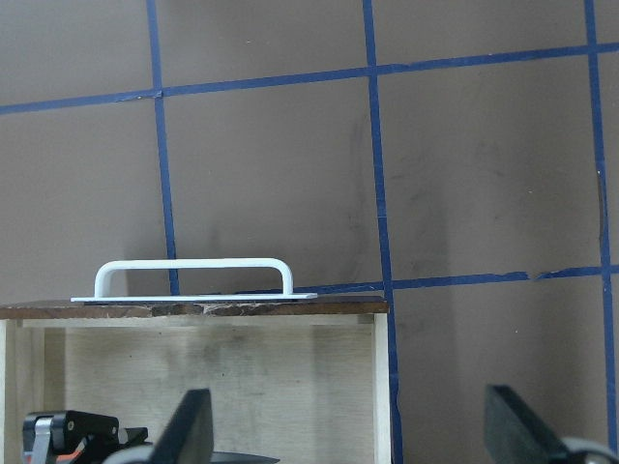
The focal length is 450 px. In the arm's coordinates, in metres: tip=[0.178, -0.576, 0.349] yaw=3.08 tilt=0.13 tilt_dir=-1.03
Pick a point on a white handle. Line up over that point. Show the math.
White handle: pixel (103, 275)
Spot straight below the gripper: (345, 313)
Gap right in the image: about -0.202 m
Gap up in the image: about 0.027 m
Image right, in the arm's axes = (cos(yaw), sin(yaw)) = (cos(3.08), sin(3.08)) = (-0.998, 0.062)
Image up, in the arm's axes = (-sin(yaw), cos(yaw)) = (-0.062, -0.998)
Move = gap right * image right + gap up * image up = -0.202 * (-0.998, 0.062) + 0.027 * (-0.062, -0.998) = (0.200, -0.039) m
New position = tip + move = (0.178, -0.576) + (0.200, -0.039) = (0.378, -0.615) m
Distance to move = sqrt(0.200^2 + (-0.039)^2) = 0.204 m
Lined up before the move (within 0.02 m)? 0.204 >= 0.02, so no
